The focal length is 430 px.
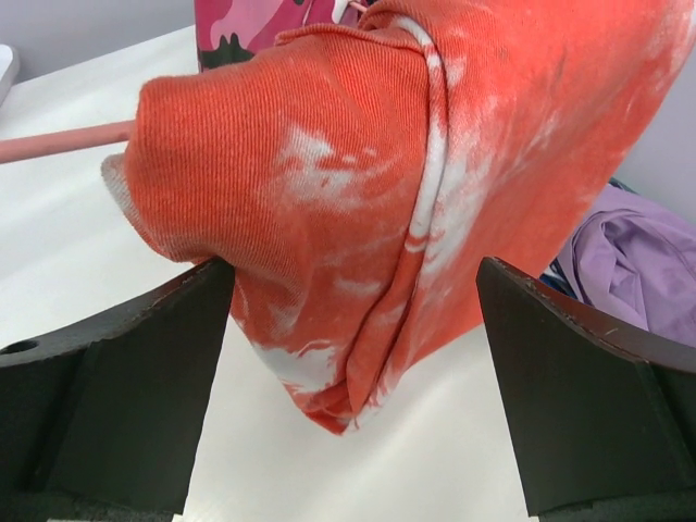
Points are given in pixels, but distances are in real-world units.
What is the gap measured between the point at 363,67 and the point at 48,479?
0.123 m

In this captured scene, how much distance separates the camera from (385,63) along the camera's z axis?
129 mm

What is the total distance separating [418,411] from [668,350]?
30.8 centimetres

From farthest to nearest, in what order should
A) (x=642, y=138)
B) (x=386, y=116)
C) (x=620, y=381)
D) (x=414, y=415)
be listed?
(x=642, y=138), (x=414, y=415), (x=386, y=116), (x=620, y=381)

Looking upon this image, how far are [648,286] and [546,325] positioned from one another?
34.9 cm

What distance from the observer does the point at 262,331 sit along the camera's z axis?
160 millimetres

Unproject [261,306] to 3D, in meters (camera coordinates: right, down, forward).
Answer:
(-0.036, 0.015, 0.153)

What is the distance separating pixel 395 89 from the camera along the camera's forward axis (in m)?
0.130

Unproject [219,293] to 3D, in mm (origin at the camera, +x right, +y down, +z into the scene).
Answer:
(-46, 9, 137)

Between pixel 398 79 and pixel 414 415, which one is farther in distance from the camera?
pixel 414 415

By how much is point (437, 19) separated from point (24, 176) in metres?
0.489

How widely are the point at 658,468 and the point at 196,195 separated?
0.116m

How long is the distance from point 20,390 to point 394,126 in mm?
111

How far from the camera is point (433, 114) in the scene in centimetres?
13.3

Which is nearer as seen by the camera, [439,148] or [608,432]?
[608,432]

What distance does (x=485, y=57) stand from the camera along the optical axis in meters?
0.134

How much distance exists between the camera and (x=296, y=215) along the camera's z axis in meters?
0.130

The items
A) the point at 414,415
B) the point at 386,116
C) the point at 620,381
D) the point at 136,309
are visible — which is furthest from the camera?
the point at 414,415

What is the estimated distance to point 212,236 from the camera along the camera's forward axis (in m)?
0.123

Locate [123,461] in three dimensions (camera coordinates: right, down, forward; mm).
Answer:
(-52, 42, 90)

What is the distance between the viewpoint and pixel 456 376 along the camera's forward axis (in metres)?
0.389

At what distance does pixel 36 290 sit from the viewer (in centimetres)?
37.0

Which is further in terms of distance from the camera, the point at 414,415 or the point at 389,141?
the point at 414,415
